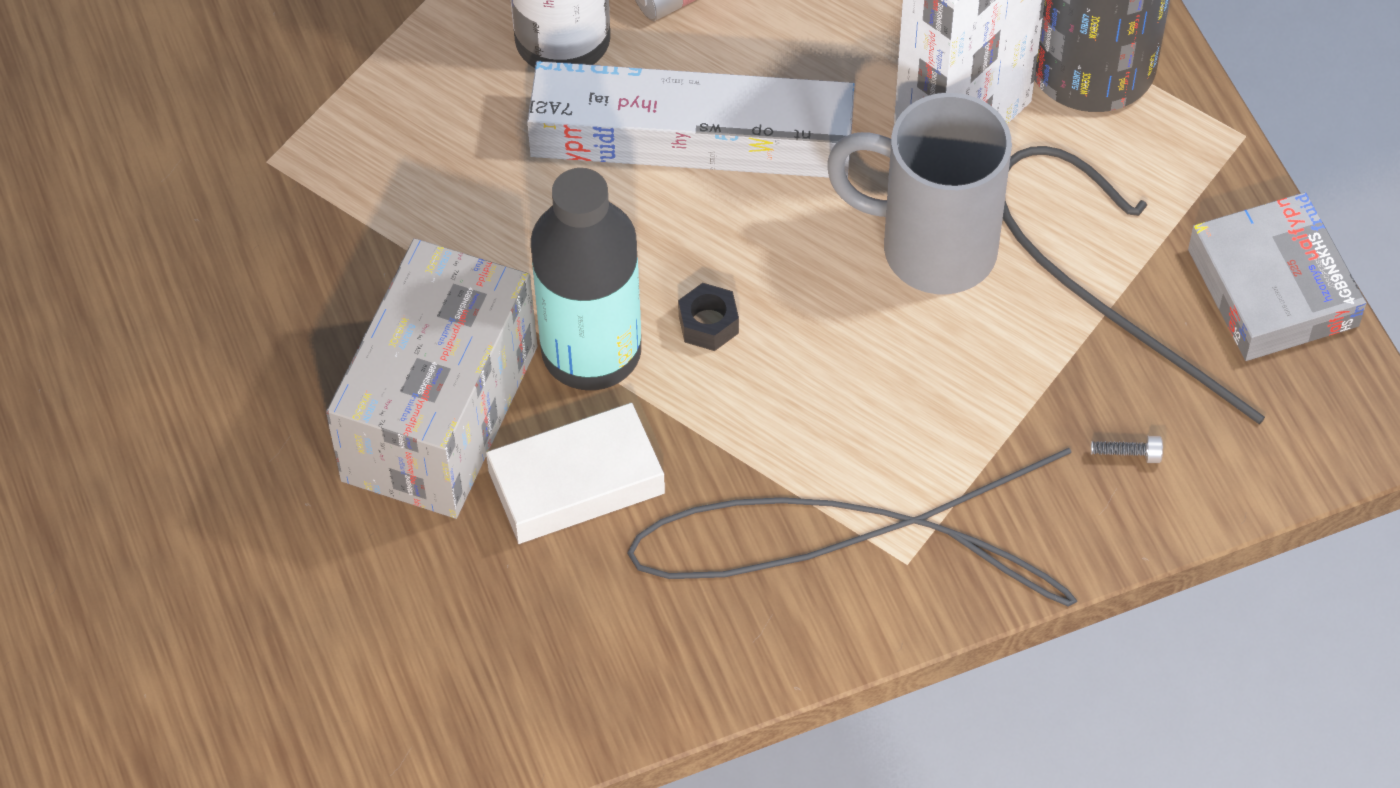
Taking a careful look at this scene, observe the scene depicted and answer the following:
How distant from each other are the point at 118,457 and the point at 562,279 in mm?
281

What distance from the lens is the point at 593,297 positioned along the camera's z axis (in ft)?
5.593

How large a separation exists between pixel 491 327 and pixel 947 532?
0.904ft

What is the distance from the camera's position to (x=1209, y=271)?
180.7 cm

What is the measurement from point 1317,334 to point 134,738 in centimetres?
70.1

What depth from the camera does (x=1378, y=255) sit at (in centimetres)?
289.2

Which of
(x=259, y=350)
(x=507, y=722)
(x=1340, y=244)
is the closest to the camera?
(x=507, y=722)

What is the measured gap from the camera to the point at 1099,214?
6.058 ft

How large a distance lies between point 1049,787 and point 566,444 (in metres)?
0.996

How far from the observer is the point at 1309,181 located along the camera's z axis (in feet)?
9.633

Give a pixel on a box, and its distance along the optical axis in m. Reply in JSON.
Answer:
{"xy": [433, 378], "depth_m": 1.701}

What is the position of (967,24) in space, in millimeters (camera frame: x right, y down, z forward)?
(148, -205, 1738)

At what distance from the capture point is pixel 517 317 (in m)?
1.739

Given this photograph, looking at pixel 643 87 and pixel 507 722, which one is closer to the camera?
pixel 507 722

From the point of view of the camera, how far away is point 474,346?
5.616 feet

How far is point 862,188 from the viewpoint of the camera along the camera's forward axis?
185.8 cm

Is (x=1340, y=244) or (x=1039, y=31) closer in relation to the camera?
(x=1039, y=31)

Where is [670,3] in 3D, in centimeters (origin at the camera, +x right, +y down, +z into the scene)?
(-1.8, -23.7, 190.6)
